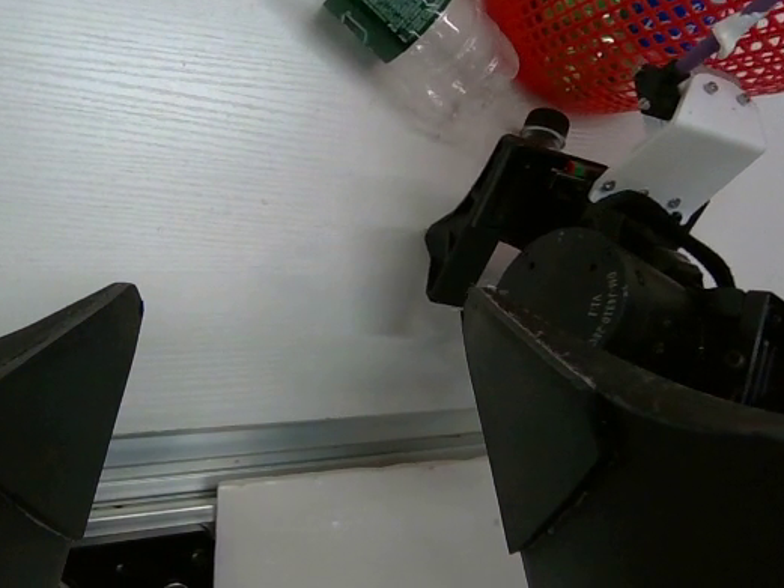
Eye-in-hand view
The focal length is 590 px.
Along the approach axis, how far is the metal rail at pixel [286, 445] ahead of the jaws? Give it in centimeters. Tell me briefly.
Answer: Approx. 4.3 cm.
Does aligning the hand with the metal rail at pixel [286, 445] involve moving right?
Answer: no
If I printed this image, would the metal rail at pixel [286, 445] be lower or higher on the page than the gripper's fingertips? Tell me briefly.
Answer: In the image, the metal rail at pixel [286, 445] appears lower than the gripper's fingertips.
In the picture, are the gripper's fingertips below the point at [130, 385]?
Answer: No.
